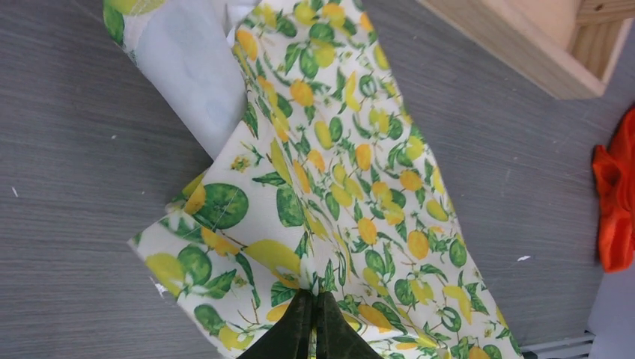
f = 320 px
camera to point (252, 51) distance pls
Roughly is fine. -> Approximately 218 mm
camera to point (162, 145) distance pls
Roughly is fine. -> Approximately 225 mm
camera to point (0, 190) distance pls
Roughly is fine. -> Approximately 194 mm
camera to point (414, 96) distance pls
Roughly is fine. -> Approximately 309 mm
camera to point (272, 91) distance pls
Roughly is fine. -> Approximately 230 mm
